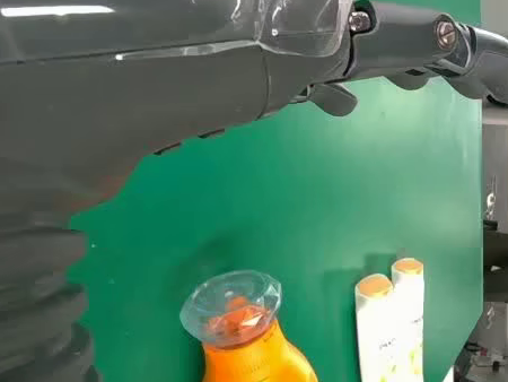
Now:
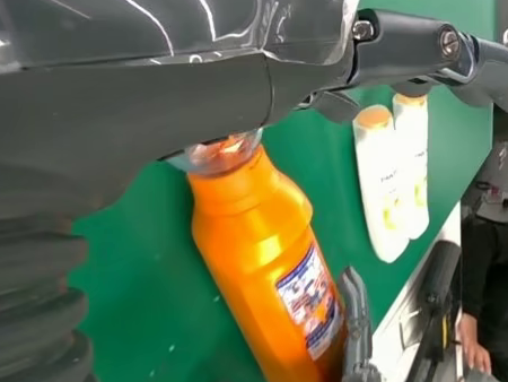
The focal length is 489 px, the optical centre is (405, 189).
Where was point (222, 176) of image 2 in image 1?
[237, 349]
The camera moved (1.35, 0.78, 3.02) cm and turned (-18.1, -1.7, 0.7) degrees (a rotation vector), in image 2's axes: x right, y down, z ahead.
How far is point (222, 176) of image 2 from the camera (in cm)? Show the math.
In image 1: (237, 349)
Lens distortion: small
With the camera's turn undone = (237, 349) rotated by (18.1, 1.7, -0.7) degrees = (262, 190)
Parallax in x = 262 - 222 = 40 px
Pixels from centre = 262 - 405 = -143 px
Depth = (focal length * move right - pixels from centre * move ahead) / parallax = (489 * 1.35 - (-143) * 3.02) / 40 = (660.15 - (-431.86)) / 40 = 1092.01 / 40 = 27.3 cm
